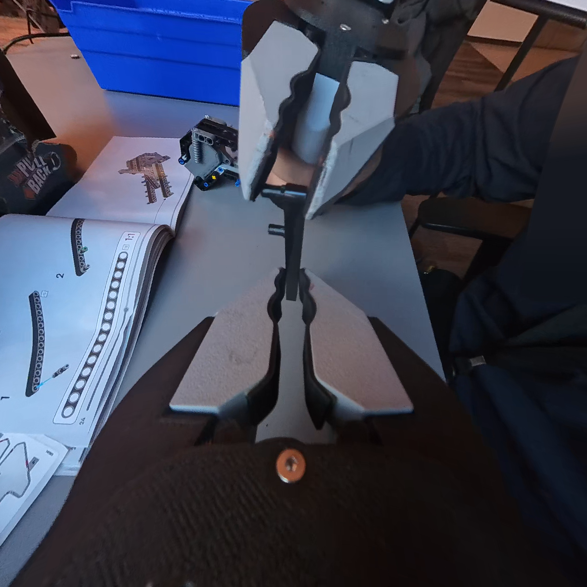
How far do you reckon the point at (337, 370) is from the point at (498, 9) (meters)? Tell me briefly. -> About 6.02 m apart.
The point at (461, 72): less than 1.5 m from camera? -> No.
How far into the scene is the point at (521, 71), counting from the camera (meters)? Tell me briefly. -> It's about 3.08 m away.
